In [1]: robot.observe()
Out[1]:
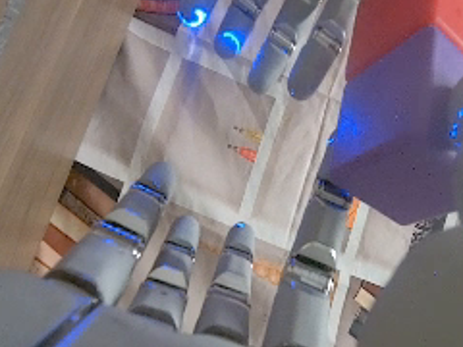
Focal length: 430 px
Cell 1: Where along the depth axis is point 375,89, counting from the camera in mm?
approx. 142mm
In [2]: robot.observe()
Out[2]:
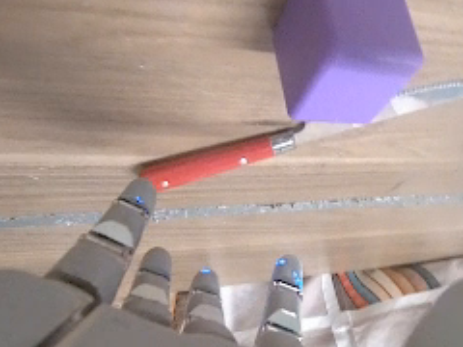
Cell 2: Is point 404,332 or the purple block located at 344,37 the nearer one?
the purple block located at 344,37
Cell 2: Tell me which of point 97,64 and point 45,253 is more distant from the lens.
point 45,253
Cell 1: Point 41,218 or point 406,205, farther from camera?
point 41,218
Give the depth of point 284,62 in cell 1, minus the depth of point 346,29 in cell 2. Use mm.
68mm
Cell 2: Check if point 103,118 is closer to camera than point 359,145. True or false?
true
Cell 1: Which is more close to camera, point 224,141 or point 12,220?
point 12,220
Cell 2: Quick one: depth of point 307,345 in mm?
approx. 585mm
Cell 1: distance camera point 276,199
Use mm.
approx. 572mm
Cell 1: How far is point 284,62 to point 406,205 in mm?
approx. 102mm
